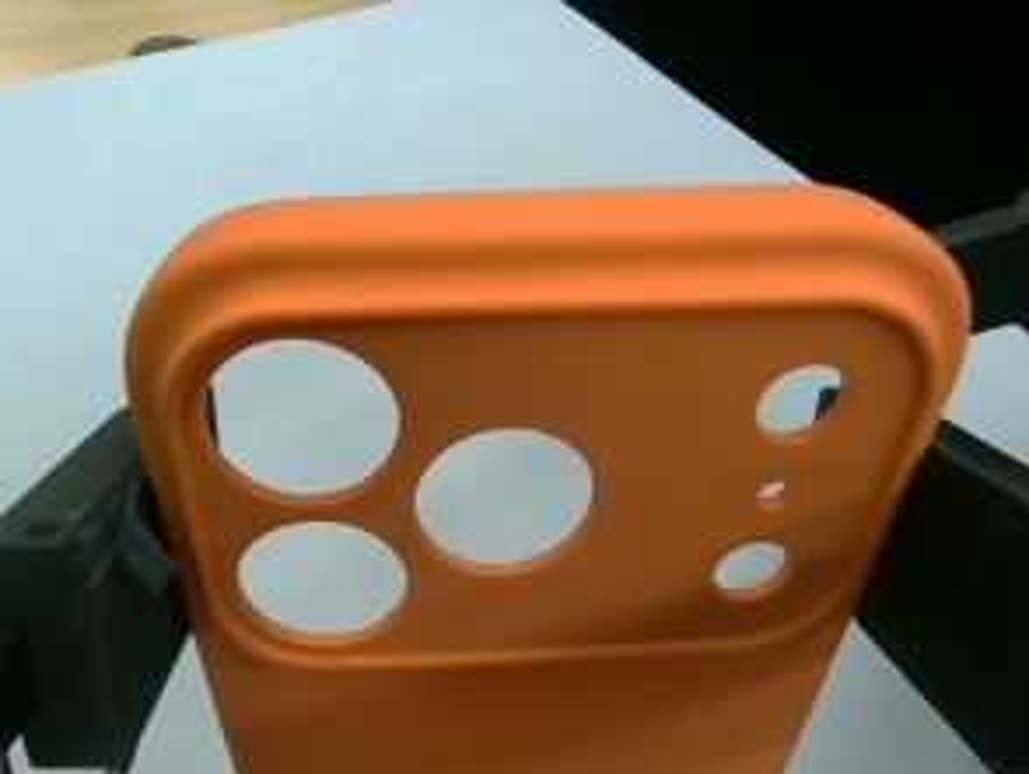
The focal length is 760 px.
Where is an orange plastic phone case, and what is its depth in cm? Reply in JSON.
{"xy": [572, 698], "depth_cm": 9.1}
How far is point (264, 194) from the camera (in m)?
0.317
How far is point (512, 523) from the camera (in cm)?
25.4
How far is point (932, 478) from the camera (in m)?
0.078
